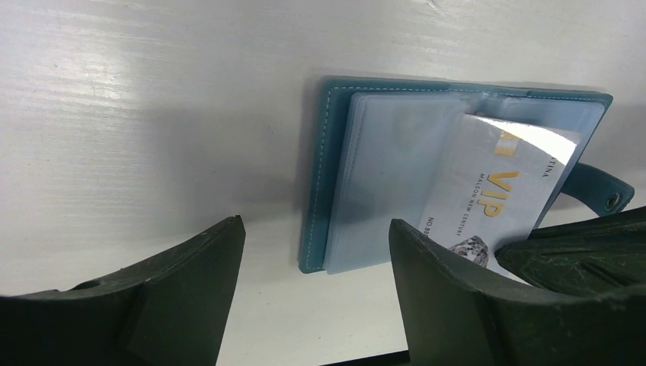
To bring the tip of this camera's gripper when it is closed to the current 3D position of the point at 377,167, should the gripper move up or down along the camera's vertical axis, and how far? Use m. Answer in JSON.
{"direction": "up", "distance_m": 0.025}

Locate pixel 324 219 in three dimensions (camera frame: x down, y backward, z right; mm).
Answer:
(16, -161, -2)

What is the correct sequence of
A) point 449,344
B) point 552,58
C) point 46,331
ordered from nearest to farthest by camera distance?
point 46,331 < point 449,344 < point 552,58

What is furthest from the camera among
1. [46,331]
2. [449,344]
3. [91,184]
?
[91,184]

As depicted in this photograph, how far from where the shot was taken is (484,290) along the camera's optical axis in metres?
0.068

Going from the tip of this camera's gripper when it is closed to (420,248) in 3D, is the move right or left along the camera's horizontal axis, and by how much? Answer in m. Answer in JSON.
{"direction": "right", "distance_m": 0.034}

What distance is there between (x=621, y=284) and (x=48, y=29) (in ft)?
0.764

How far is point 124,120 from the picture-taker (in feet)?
0.381

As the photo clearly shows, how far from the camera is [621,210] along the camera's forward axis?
6.86 inches

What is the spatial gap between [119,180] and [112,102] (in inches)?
1.24

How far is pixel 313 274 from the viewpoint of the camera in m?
0.186

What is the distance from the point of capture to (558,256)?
6.02 inches

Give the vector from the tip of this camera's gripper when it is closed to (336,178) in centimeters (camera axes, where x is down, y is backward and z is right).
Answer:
(-2.0, 0.0, 0.9)

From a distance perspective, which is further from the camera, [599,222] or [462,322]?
[599,222]

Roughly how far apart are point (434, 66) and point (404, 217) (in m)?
0.076

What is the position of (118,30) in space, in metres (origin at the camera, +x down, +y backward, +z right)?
(-0.049, -0.102, -0.065)

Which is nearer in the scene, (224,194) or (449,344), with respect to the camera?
(449,344)

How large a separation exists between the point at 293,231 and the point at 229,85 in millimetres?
78

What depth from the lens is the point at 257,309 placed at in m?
0.193

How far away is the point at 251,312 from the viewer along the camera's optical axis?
193 mm

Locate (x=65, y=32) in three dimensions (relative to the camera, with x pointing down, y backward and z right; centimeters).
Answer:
(-4.6, -9.8, -7.9)

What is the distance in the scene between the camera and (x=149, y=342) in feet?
0.237

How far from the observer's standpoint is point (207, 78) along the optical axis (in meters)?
0.117

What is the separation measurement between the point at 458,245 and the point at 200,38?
0.154 metres

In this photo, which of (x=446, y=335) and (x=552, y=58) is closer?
(x=446, y=335)

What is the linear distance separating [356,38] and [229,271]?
101 mm

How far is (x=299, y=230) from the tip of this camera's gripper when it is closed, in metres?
0.021
